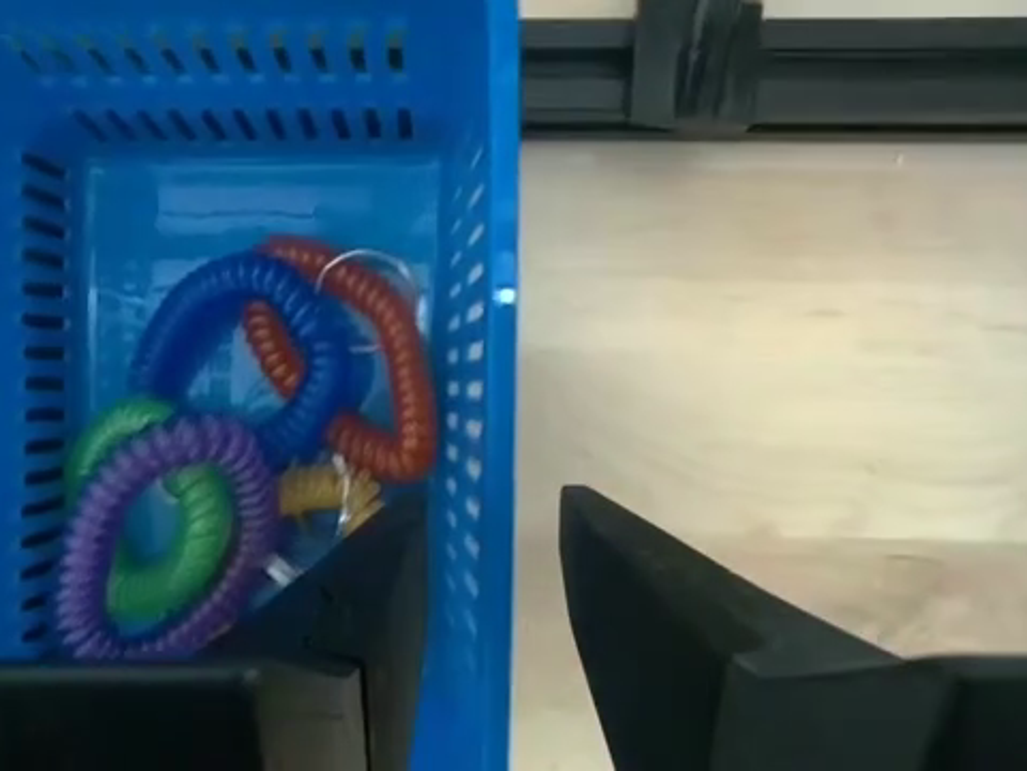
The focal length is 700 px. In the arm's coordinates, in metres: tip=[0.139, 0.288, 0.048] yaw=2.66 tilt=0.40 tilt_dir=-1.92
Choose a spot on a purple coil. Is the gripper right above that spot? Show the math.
Purple coil: pixel (191, 440)
Spot straight below the gripper: (500, 513)
Offset right in the picture ≈ -0.064 m
Offset up in the picture ≈ 0.010 m
Picture right, in the arm's axes = (cos(yaw), sin(yaw)) = (cos(2.66), sin(2.66)) = (-0.886, 0.463)
Picture up, in the arm's axes = (-sin(yaw), cos(yaw)) = (-0.463, -0.886)
Move = offset right × picture right + offset up × picture up = -0.064 × (-0.886, 0.463) + 0.010 × (-0.463, -0.886) = (0.052, -0.038) m
New position = tip + move = (0.139, 0.288) + (0.052, -0.038) = (0.191, 0.250) m
Length of the move = √(0.052² + (-0.038)²) = 0.064 m
Lined up (within 0.02 m)? 0.064 ≥ 0.02, so no
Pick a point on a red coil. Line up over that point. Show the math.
Red coil: pixel (396, 457)
Spot straight below the gripper: (500, 513)
Offset right in the picture ≈ -0.022 m
Offset up in the picture ≈ 0.007 m
Picture right, in the arm's axes = (cos(yaw), sin(yaw)) = (cos(2.66), sin(2.66)) = (-0.886, 0.463)
Picture up, in the arm's axes = (-sin(yaw), cos(yaw)) = (-0.463, -0.886)
Move = offset right × picture right + offset up × picture up = -0.022 × (-0.886, 0.463) + 0.007 × (-0.463, -0.886) = (0.016, -0.016) m
New position = tip + move = (0.139, 0.288) + (0.016, -0.016) = (0.155, 0.272) m
Length of the move = √(0.016² + (-0.016)²) = 0.023 m
Lined up before the move (within 0.02 m)? 0.023 ≥ 0.02, so no
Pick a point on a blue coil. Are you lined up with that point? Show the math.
Blue coil: pixel (240, 279)
Spot straight below the gripper: (500, 513)
Offset right in the picture ≈ -0.057 m
Offset up in the picture ≈ 0.046 m
Picture right, in the arm's axes = (cos(yaw), sin(yaw)) = (cos(2.66), sin(2.66)) = (-0.886, 0.463)
Picture up, in the arm's axes = (-sin(yaw), cos(yaw)) = (-0.463, -0.886)
Move = offset right × picture right + offset up × picture up = -0.057 × (-0.886, 0.463) + 0.046 × (-0.463, -0.886) = (0.029, -0.067) m
New position = tip + move = (0.139, 0.288) + (0.029, -0.067) = (0.168, 0.221) m
Length of the move = √(0.029² + (-0.067)²) = 0.073 m
Lined up (within 0.02 m)? 0.073 ≥ 0.02, so no
